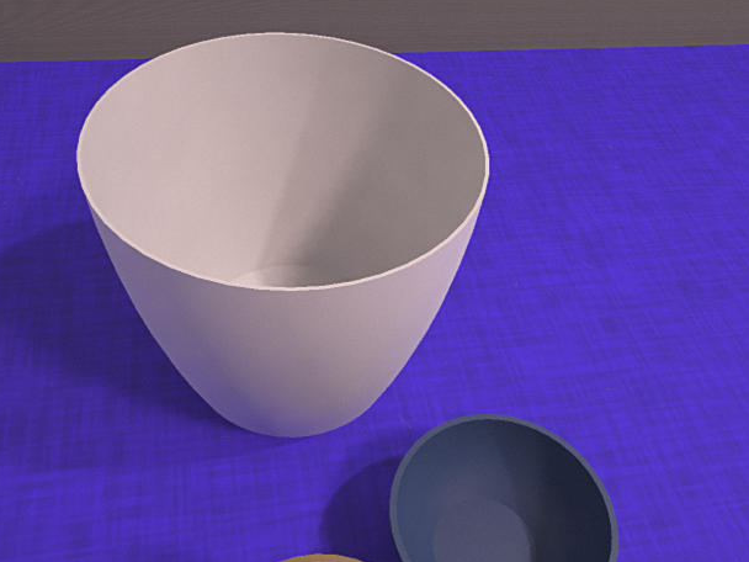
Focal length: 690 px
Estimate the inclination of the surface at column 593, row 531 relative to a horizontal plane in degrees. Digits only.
74
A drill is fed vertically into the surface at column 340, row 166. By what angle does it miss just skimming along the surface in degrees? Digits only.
9
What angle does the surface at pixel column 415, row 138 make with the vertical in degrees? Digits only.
5
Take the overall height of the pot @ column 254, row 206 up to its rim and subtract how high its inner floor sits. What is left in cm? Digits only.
14.0
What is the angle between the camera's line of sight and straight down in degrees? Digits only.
42
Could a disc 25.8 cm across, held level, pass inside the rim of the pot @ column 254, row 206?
Nope.
